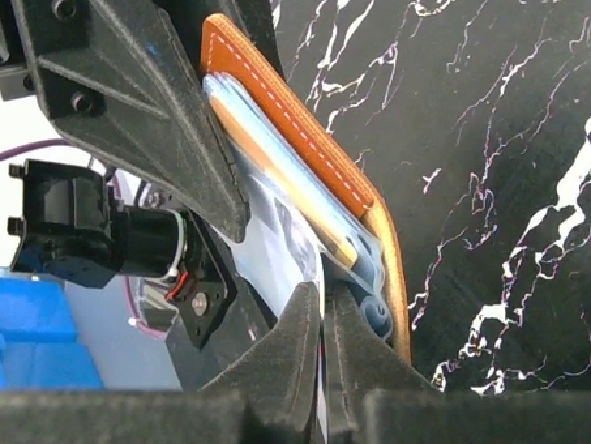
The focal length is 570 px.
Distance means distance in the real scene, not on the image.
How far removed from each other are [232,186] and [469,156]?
18.2 centimetres

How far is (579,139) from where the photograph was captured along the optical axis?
0.24 m

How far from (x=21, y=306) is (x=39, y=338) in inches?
2.78

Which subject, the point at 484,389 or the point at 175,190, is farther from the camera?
the point at 484,389

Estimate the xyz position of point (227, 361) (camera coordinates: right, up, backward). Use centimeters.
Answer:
(-5.2, -10.9, -45.0)

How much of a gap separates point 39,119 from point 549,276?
2.183 feet

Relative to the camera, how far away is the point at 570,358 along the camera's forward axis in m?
0.23

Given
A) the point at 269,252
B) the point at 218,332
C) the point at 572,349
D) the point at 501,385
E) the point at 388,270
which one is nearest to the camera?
the point at 388,270

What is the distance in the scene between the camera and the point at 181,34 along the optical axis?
17.0cm

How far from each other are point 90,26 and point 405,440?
6.46 inches

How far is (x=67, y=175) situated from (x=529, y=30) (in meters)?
0.35

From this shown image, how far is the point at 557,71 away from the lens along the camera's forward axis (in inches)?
10.03

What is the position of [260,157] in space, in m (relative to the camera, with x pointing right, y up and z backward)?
(-0.008, 0.016, -0.139)

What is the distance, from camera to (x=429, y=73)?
31.8 centimetres

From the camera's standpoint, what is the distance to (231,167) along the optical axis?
145 mm

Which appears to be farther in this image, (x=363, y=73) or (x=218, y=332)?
(x=218, y=332)

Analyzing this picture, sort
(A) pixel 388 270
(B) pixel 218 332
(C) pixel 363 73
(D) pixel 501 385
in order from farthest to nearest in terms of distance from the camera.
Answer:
(B) pixel 218 332 > (C) pixel 363 73 > (D) pixel 501 385 > (A) pixel 388 270

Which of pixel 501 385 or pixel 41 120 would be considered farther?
pixel 41 120

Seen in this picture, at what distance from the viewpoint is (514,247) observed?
0.26m

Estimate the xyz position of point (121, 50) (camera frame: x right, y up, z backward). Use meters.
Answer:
(-0.048, 0.048, -0.160)

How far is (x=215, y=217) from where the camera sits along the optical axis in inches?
6.01

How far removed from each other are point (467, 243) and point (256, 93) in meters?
0.18

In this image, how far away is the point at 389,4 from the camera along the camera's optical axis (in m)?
0.35
